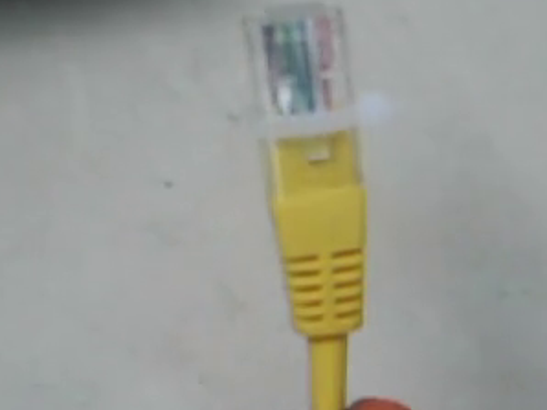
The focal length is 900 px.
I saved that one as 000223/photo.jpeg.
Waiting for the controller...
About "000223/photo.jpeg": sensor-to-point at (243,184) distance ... 180 millimeters
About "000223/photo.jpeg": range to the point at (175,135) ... 179 millimeters
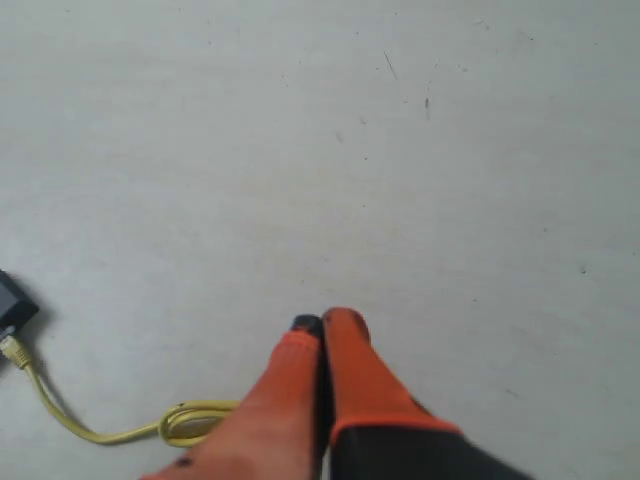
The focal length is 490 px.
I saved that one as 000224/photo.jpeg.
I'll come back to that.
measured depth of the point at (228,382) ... 343 millimeters
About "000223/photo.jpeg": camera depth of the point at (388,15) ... 172 millimeters
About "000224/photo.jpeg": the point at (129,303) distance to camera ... 373 millimeters
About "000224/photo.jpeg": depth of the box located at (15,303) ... 367 millimeters
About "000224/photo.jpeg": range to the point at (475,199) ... 397 millimeters
